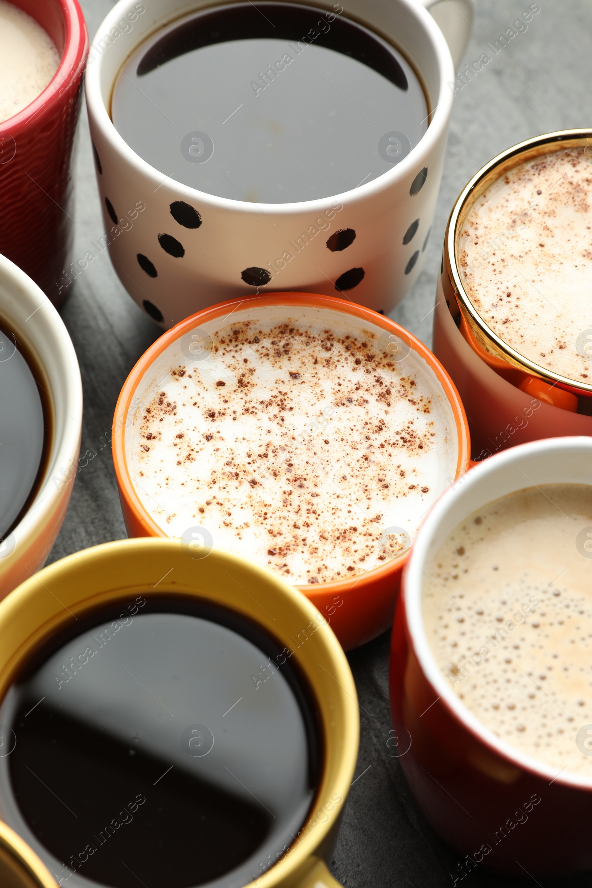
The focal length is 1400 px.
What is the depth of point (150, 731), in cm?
31.3
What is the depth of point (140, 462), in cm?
36.0
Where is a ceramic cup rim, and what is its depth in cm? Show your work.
Position in the image: (289, 302)
Edges: (119, 403), (465, 419)
Size in the image = √((465 - 119)² + (419 - 403)²) = 346 px
Real size ≈ 8.9 cm
Depth = focal length · real size / size in the image = 1400 · 8.9 / 346 = 36.0 cm
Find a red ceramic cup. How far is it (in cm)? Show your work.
Position in the image: (330, 598)
Edges: (199, 313), (392, 620)
Size in the image = √((392 - 199)² + (620 - 313)²) = 363 px
Real size ≈ 9.1 cm
Depth = focal length · real size / size in the image = 1400 · 9.1 / 363 = 35.1 cm
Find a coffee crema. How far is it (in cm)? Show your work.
Position in the image: (293, 442)
Edges: (133, 426), (455, 458)
Size in the image = √((455 - 133)² + (458 - 426)²) = 324 px
Real size ≈ 8.4 cm
Depth = focal length · real size / size in the image = 1400 · 8.4 / 324 = 36.3 cm
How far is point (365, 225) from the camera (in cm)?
35.9
